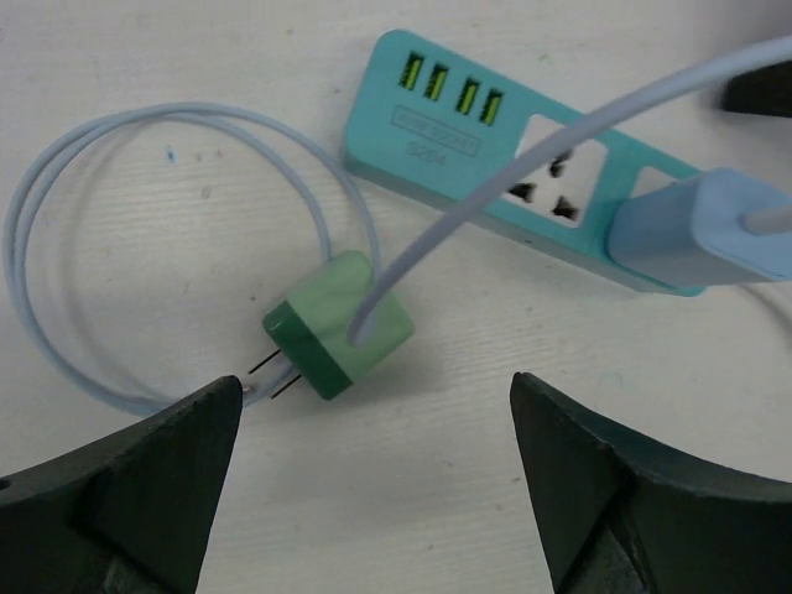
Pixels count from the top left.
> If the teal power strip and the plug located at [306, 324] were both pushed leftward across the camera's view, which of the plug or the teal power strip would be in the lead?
The plug.
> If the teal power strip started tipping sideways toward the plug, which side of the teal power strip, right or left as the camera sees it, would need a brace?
Left.
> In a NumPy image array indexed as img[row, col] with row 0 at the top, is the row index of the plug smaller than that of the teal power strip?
No.
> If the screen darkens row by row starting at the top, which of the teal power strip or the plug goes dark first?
The teal power strip.
